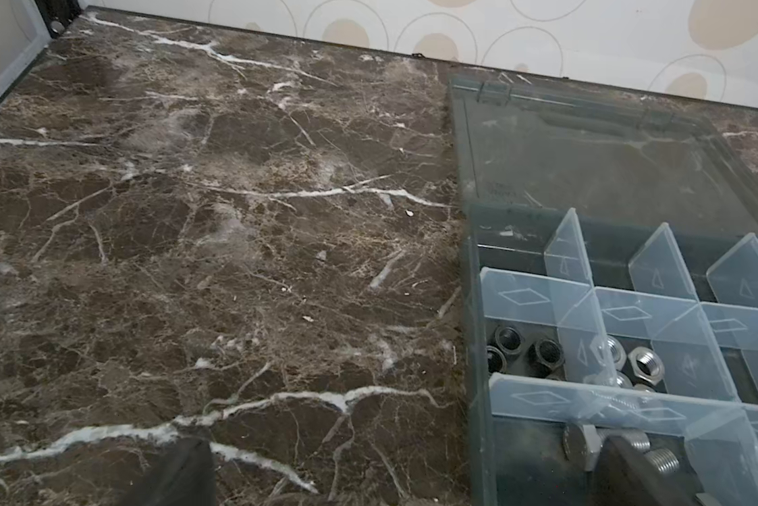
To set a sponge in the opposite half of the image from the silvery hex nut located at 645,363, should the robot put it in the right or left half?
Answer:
Left.
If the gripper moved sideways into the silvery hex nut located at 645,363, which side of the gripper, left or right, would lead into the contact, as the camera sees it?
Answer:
Right.
